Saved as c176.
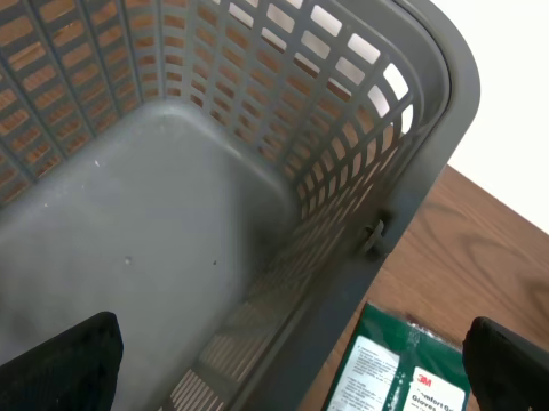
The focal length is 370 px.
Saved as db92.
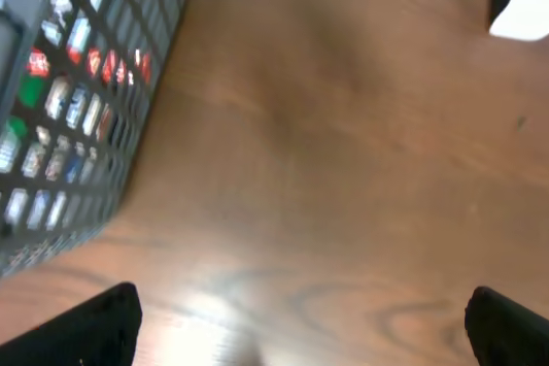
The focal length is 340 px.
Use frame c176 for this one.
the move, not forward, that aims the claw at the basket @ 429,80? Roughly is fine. Move the gripper 88 millimeters to the right and 40 millimeters up.
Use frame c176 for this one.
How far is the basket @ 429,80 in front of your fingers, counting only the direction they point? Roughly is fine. That'd be 181 millimeters.
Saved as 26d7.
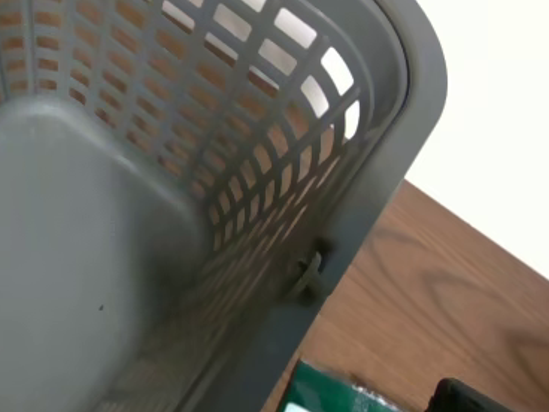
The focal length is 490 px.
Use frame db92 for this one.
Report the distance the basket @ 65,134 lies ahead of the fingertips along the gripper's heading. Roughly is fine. 133 millimeters more.
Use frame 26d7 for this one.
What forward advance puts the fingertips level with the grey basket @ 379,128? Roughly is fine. The grey basket @ 379,128: 141 millimeters.
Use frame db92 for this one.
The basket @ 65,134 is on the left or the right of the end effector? It's left for the basket @ 65,134.
